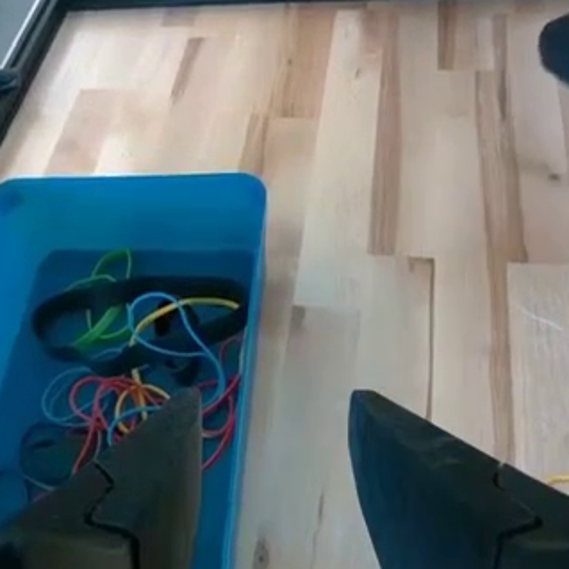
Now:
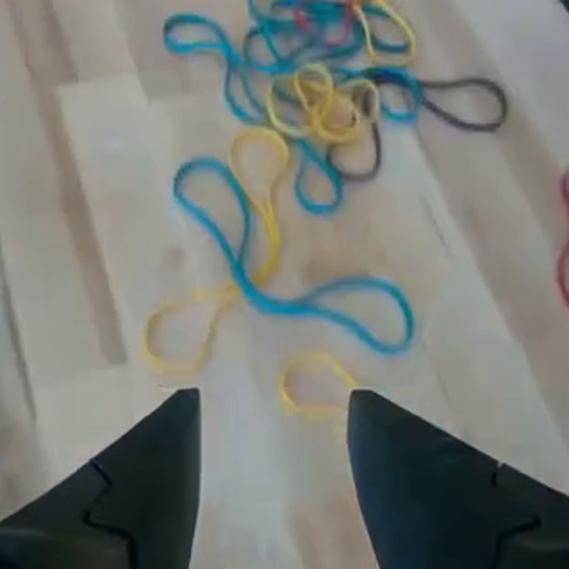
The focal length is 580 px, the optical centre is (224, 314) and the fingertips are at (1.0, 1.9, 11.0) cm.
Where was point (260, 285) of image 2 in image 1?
out of view
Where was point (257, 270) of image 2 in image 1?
out of view
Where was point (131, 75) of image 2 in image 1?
out of view
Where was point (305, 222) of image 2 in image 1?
out of view
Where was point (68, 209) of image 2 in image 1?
[494, 364]
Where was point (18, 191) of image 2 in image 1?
[456, 338]
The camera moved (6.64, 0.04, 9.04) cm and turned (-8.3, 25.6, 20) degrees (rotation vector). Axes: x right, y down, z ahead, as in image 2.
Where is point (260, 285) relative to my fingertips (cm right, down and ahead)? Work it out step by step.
Match in image 1: out of view, so can't triangulate
Estimated depth ≈ 27.2 cm
Right of the camera = (x − centre x) × depth ÷ focal length = (260 − 224) × 27.2 ÷ 580 = 1.7 cm
Down from the camera = (y − centre y) × depth ÷ focal length = (285 − 314) × 27.2 ÷ 580 = -1.4 cm
Offset = (right, down, depth) − fingertips = (1.7, -1.4, 27.2) − (1.0, 1.9, 11.0) = (0.7, -3.3, 16.2) cm
Between the fingers? no
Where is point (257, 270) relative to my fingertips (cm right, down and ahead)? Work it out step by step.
Match in image 1: out of view, so can't triangulate
Estimated depth ≈ 27.5 cm
Right of the camera = (x − centre x) × depth ÷ focal length = (257 − 224) × 27.5 ÷ 580 = 1.6 cm
Down from the camera = (y − centre y) × depth ÷ focal length = (270 − 314) × 27.5 ÷ 580 = -2.1 cm
Offset = (right, down, depth) − fingertips = (1.6, -2.1, 27.5) − (1.0, 1.9, 11.0) = (0.6, -4.0, 16.5) cm
Between the fingers? no
